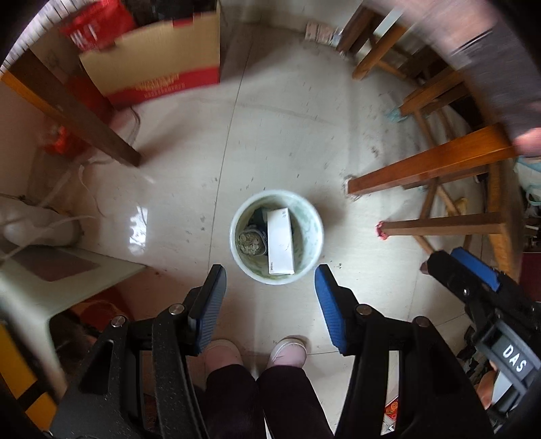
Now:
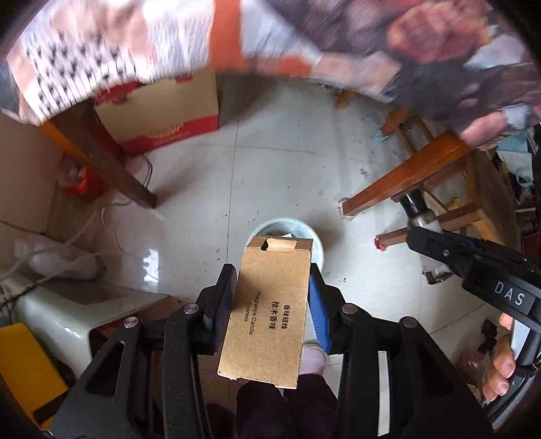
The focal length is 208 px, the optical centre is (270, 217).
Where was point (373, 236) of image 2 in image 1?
[376, 221]
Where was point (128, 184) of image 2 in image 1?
[107, 140]
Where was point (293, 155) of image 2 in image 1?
[299, 120]
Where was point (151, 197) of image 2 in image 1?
[134, 155]
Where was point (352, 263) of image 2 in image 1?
[350, 248]
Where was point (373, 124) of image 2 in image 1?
[390, 102]
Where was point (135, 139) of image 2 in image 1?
[124, 91]
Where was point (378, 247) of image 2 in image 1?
[379, 234]
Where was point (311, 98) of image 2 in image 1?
[327, 63]
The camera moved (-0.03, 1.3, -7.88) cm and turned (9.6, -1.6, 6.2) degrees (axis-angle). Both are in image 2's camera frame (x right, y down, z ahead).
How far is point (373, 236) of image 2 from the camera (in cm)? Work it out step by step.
In image 1: (376, 221)
Lens distortion: too large to triangulate
Depth ≈ 68.9 cm
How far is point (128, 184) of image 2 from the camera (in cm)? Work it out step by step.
In image 1: (107, 140)
Lens distortion: too large to triangulate
Depth ≈ 44.5 cm
